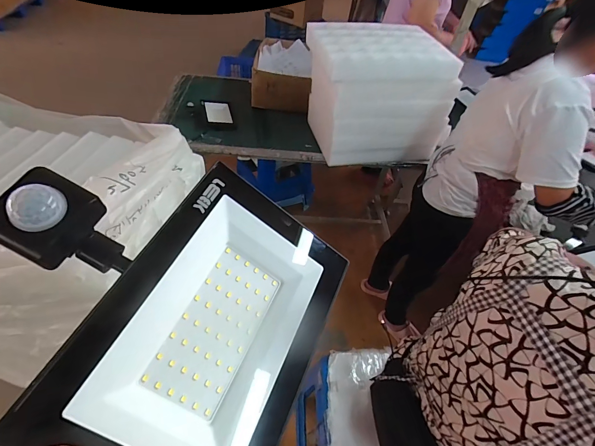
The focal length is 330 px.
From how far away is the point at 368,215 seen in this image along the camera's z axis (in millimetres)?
2176

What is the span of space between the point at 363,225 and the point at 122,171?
5.361 ft

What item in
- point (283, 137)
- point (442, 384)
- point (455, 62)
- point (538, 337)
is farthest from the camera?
point (283, 137)

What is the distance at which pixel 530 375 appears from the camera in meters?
0.50

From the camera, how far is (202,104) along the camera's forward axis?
4.572 feet

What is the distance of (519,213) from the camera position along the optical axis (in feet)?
3.60

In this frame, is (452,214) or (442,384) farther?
(452,214)

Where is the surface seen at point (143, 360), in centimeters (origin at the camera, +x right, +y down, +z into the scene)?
(-8.6, 7.6, 18.4)

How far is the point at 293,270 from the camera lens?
24.9cm

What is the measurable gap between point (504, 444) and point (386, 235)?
1.44m

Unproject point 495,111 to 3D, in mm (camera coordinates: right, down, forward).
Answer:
(533, -301, 891)

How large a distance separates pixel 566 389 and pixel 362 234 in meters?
1.62

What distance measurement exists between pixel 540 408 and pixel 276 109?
1.34m

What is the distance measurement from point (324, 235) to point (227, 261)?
1723mm

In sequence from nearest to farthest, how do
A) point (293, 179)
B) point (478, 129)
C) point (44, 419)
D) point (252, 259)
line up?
point (44, 419) < point (252, 259) < point (478, 129) < point (293, 179)

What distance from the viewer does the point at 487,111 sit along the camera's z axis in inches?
36.30

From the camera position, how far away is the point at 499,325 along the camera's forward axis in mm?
556

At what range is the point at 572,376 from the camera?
1.523 feet

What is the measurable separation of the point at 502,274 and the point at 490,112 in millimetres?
539

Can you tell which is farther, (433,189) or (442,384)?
(433,189)

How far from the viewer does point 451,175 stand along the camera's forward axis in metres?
1.00

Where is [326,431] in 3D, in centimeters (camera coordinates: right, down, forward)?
(7.5, 53.3, 84.5)

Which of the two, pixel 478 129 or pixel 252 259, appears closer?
pixel 252 259
